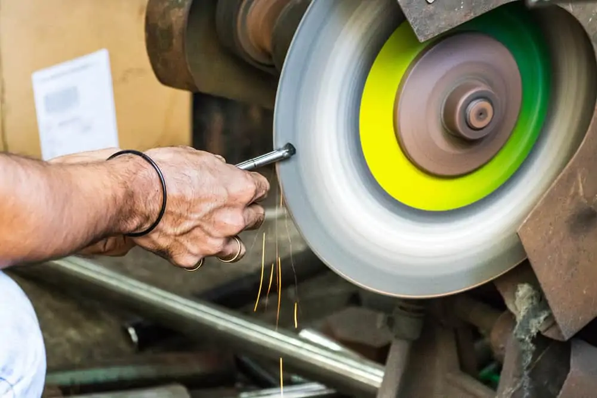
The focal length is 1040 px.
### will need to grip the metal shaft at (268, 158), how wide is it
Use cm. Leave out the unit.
1.0

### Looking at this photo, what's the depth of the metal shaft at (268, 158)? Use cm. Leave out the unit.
91.7

